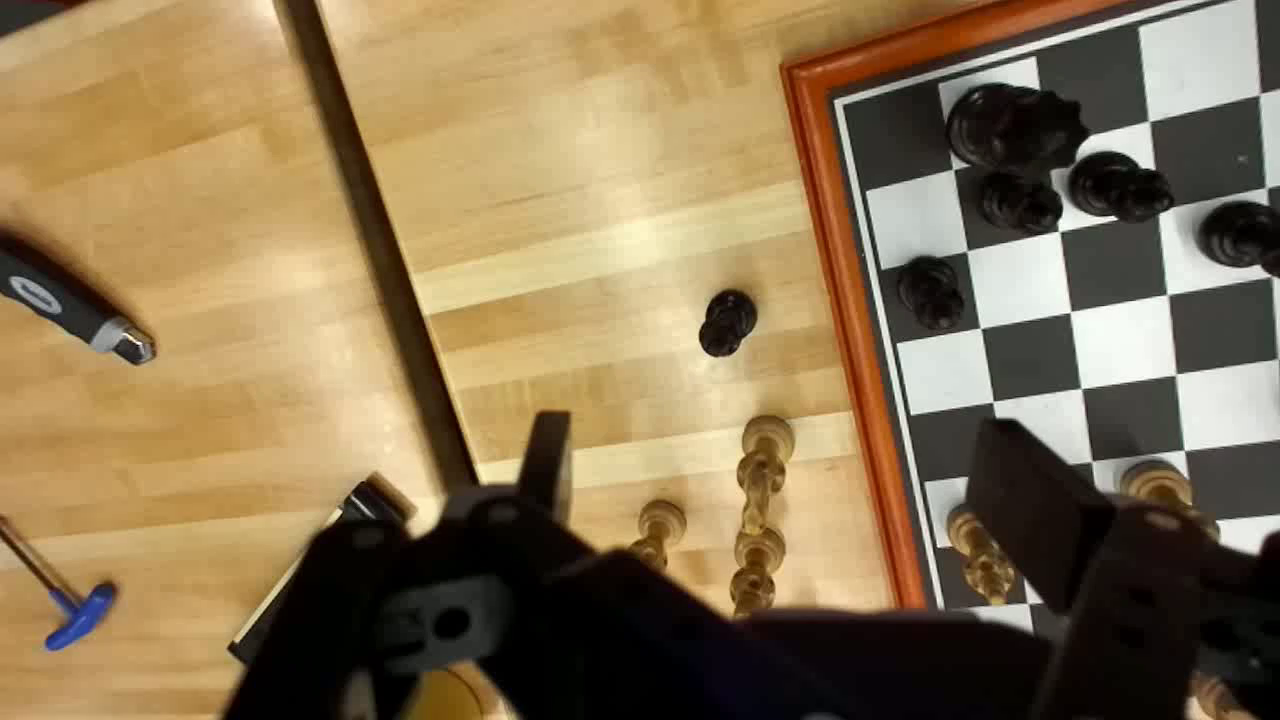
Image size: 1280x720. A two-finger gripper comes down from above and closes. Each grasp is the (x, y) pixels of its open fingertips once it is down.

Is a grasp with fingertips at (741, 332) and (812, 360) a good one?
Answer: No

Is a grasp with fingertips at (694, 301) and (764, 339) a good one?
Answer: Yes

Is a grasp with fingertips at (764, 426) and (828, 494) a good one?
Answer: No

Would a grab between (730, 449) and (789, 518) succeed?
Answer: Yes

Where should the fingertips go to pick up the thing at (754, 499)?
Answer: [[722, 469], [797, 488]]

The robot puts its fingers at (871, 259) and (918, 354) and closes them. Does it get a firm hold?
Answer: No

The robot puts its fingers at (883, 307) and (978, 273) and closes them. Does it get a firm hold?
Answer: Yes

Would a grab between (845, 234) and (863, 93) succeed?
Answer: No

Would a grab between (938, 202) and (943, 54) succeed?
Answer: No

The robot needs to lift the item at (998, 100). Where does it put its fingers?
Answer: [[1012, 198], [1030, 60]]

